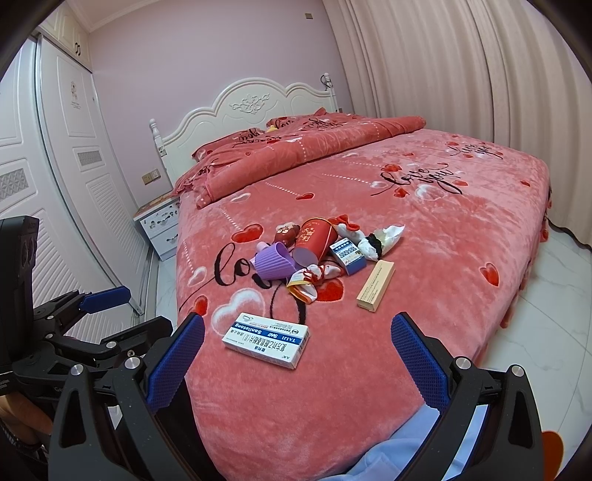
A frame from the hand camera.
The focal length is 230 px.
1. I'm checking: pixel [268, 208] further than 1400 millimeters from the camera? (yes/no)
no
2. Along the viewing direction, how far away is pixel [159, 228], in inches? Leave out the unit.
63.2
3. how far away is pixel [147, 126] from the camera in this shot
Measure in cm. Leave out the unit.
146.7
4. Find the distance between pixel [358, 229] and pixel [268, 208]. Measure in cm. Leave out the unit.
36.9
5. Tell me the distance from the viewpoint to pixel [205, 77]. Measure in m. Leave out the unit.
1.492
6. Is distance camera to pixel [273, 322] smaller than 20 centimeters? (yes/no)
no
